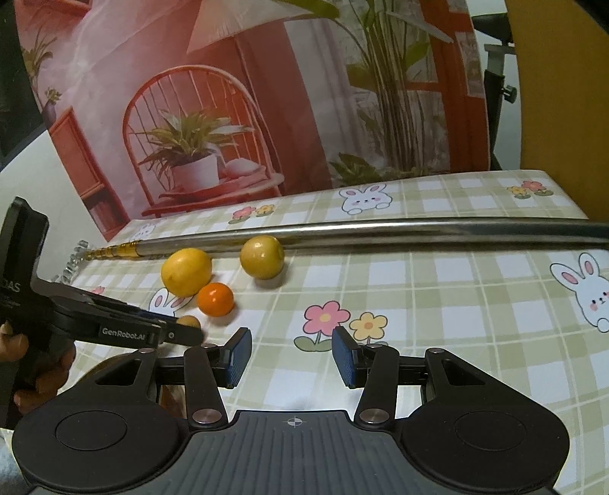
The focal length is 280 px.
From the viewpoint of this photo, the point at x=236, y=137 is 62.1 cm away.
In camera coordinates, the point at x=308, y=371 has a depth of 21.3 cm.
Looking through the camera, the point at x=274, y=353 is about 23.6 cm away.
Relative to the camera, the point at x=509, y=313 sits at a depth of 18.2 cm.
